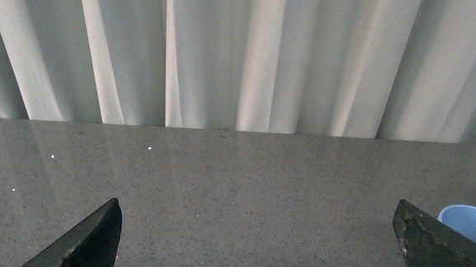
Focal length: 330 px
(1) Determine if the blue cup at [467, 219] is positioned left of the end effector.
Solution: No.
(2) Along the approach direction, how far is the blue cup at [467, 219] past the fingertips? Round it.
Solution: 7 in.
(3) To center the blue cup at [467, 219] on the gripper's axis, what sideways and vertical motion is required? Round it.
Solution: 10 in right / 7 in down.
